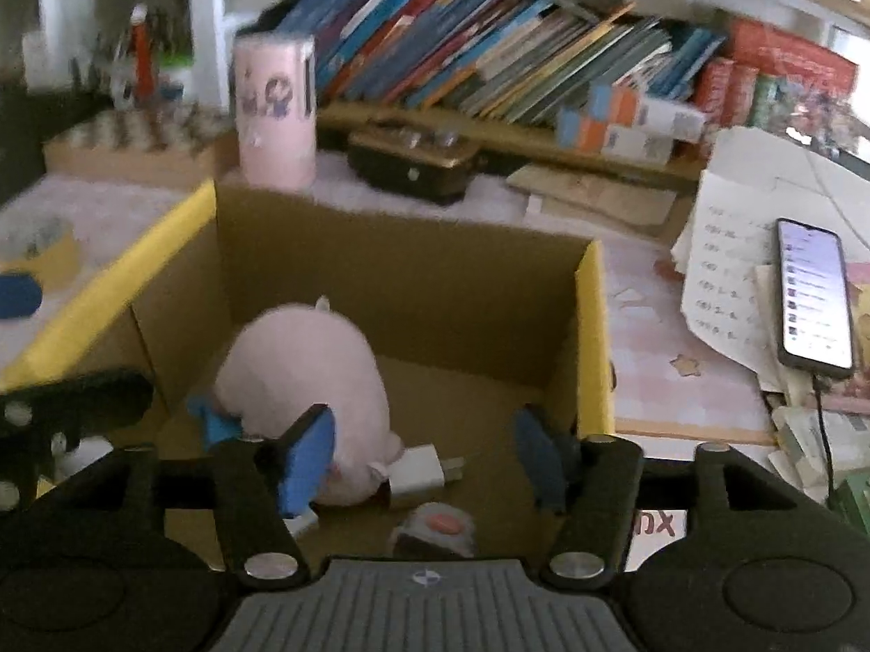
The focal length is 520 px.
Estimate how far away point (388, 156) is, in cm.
53.8
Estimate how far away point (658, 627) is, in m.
0.043
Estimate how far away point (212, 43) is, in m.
0.591
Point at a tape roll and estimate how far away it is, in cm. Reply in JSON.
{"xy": [42, 248], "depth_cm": 37.2}
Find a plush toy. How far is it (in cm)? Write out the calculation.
Location: (296, 358)
Edges: (243, 330), (391, 463)
Apparent size = √((391 - 243)² + (463 - 330)²) = 199 px
Physical size ≈ 10.3 cm
Distance from the camera = focal length · physical size / apparent size = 520 · 10.3 / 199 = 26.9 cm
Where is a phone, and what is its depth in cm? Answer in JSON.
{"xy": [815, 310], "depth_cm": 34.8}
